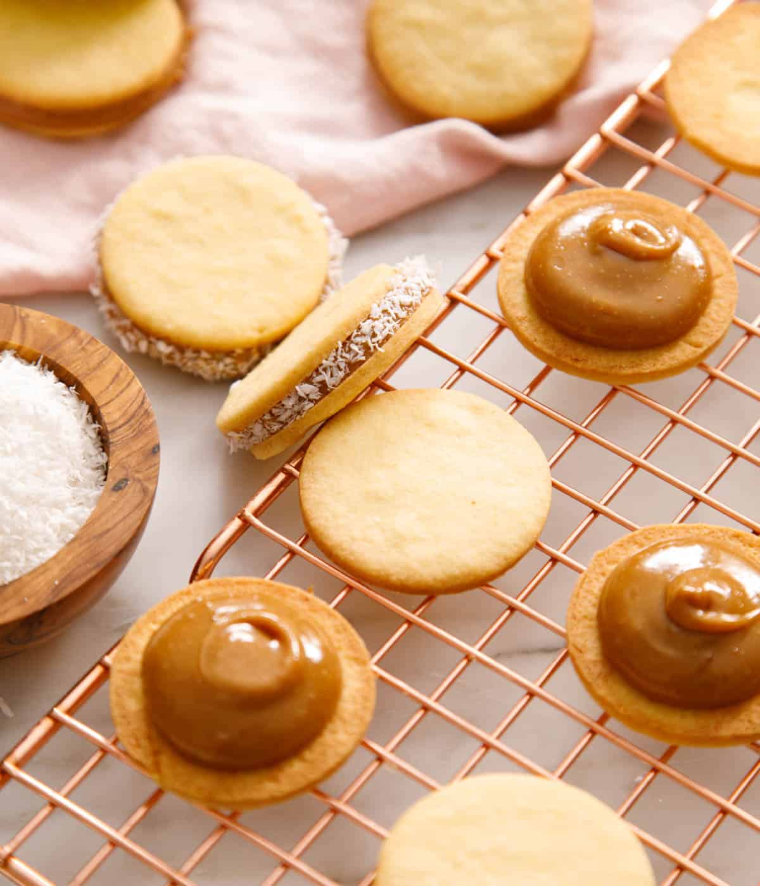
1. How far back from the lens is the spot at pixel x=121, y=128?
About 458 mm
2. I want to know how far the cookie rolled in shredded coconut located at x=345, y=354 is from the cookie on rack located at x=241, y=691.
About 84 mm
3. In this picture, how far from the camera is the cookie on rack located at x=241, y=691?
About 336 mm
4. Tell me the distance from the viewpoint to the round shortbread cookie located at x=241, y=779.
About 343 mm
